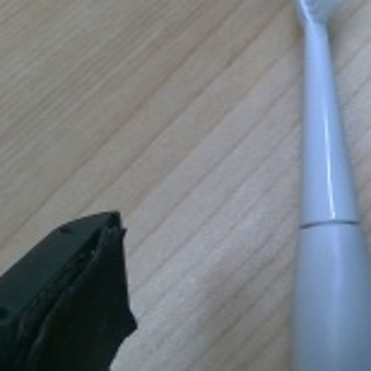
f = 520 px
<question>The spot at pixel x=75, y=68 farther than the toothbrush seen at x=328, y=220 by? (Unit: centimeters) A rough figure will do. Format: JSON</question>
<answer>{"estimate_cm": 4}</answer>
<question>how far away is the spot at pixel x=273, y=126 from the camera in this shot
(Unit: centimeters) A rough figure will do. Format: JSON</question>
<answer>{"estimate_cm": 15}</answer>
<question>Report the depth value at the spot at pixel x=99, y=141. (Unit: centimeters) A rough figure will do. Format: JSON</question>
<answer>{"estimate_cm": 17}</answer>
